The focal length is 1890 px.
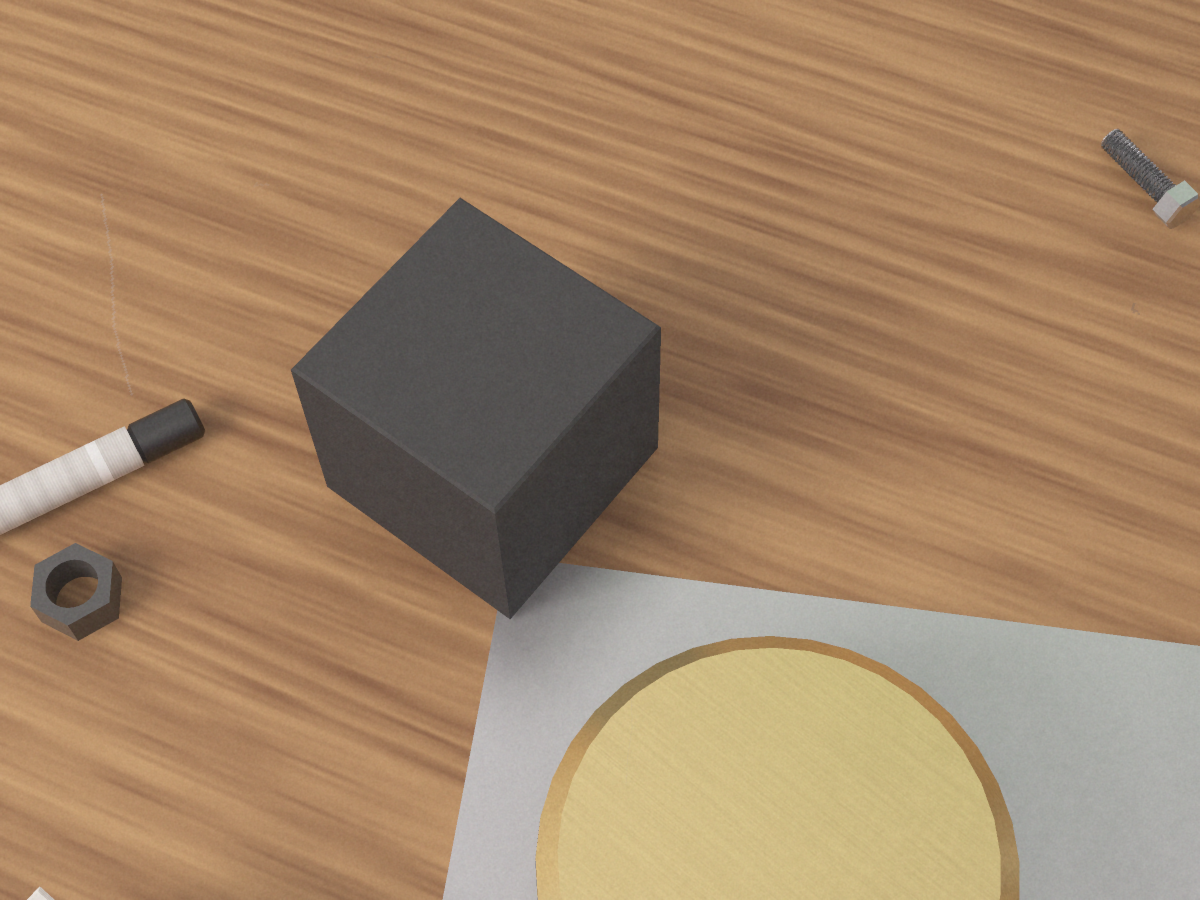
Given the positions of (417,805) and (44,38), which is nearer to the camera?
(417,805)

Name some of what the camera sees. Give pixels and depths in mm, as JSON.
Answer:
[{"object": "nut", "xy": [67, 571], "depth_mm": 392}, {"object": "bolt", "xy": [1152, 180], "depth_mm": 431}]

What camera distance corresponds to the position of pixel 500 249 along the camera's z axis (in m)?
0.371

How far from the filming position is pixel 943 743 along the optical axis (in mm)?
338

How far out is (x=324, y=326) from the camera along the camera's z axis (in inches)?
16.70

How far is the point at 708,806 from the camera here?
1.093 feet

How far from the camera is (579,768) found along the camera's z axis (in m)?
0.337

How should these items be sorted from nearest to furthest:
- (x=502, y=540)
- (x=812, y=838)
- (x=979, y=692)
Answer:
1. (x=812, y=838)
2. (x=502, y=540)
3. (x=979, y=692)

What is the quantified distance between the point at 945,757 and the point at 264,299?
187mm

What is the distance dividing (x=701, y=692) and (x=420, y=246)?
104 mm

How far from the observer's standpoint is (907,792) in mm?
334

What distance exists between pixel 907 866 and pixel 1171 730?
3.09 inches

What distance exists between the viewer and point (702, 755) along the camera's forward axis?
33.8 centimetres

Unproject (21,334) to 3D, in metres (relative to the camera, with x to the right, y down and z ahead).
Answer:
(-0.130, -0.026, 0.424)

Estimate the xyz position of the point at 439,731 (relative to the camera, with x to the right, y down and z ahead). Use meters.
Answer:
(-0.032, 0.056, 0.379)

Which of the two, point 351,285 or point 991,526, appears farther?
point 351,285

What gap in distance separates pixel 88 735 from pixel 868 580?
0.162 metres

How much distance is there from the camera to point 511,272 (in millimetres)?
368
